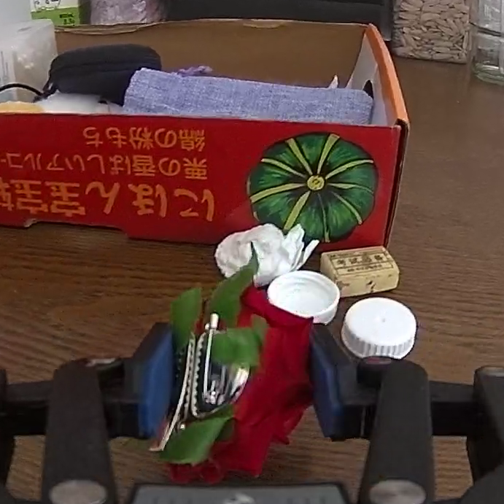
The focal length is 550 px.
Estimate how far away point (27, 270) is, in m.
0.261
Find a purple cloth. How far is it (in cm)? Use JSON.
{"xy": [156, 93], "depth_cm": 31.8}
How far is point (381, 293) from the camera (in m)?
0.242
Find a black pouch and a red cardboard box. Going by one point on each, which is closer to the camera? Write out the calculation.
Black pouch: pixel (91, 70), depth ≈ 32.5 cm
Red cardboard box: pixel (144, 176), depth ≈ 25.8 cm
Compare the depths: 25.8 < 32.5
Closer: red cardboard box
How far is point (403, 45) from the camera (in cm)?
60.6
